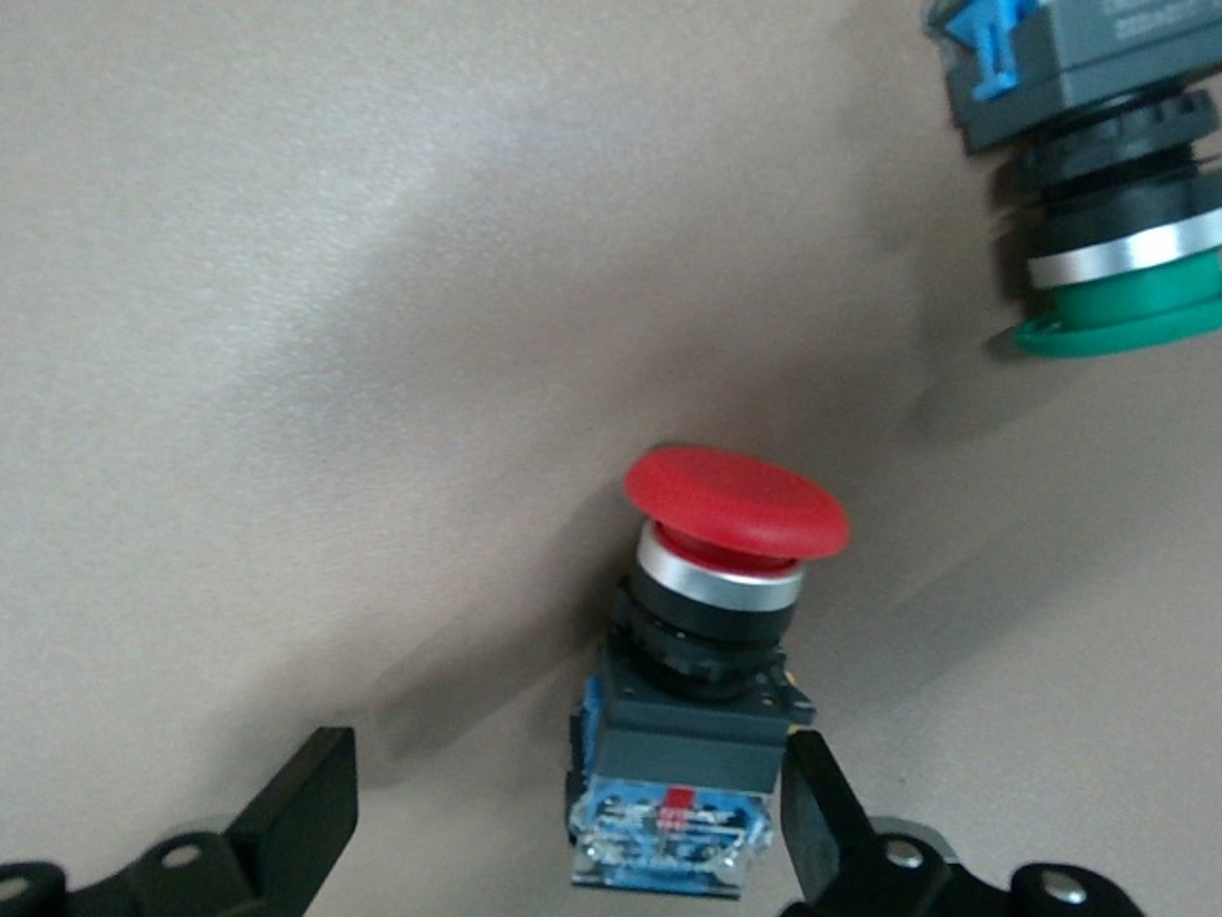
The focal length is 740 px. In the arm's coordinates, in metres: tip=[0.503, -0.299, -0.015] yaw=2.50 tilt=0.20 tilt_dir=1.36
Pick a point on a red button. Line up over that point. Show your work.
Red button: at (732, 501)
Where the gripper would land: (570, 746)
Offset right in the image ≈ 0.027 m
Offset up in the image ≈ 0.066 m
Image right, in the arm's axes = (cos(yaw), sin(yaw)) = (cos(2.50), sin(2.50)) = (-0.801, 0.598)
Image up, in the arm's axes = (-sin(yaw), cos(yaw)) = (-0.598, -0.801)
Move = offset right × image right + offset up × image up = 0.027 × (-0.801, 0.598) + 0.066 × (-0.598, -0.801) = (-0.061, -0.037) m
Target = tip + move = (0.503, -0.299) + (-0.061, -0.037) = (0.442, -0.336) m
Distance to move = √((-0.061)² + (-0.037)²) = 0.071 m
Lined up already (within 0.02 m)? 0.071 ≥ 0.02, so no
